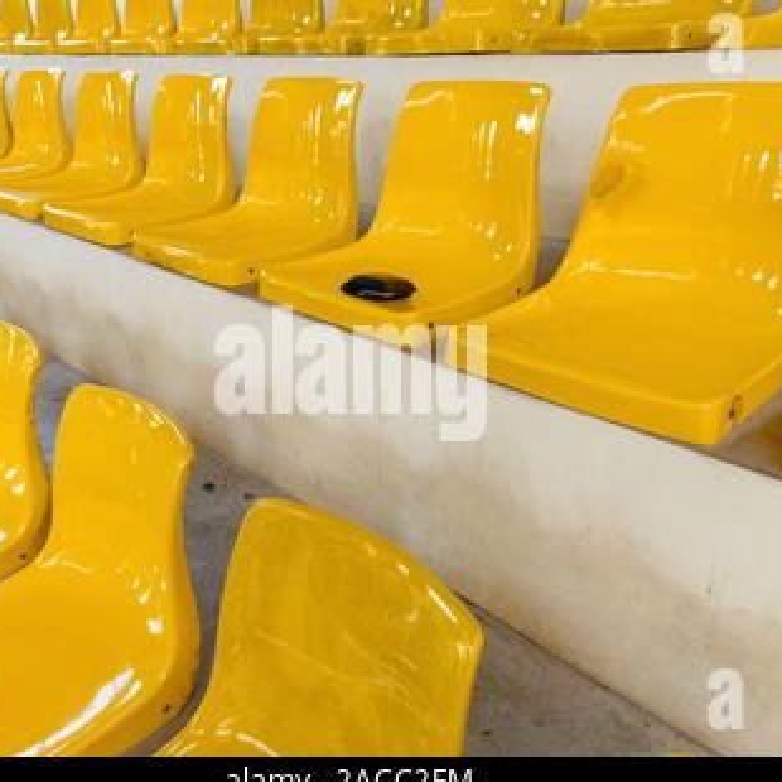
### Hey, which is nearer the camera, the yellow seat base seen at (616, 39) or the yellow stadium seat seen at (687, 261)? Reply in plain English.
From the camera's viewpoint, the closer of the yellow seat base seen at (616, 39) and the yellow stadium seat seen at (687, 261) is the yellow stadium seat.

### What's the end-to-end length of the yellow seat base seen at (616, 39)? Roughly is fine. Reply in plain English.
Judging from the image, the yellow seat base seen at (616, 39) is about 1 foot long.

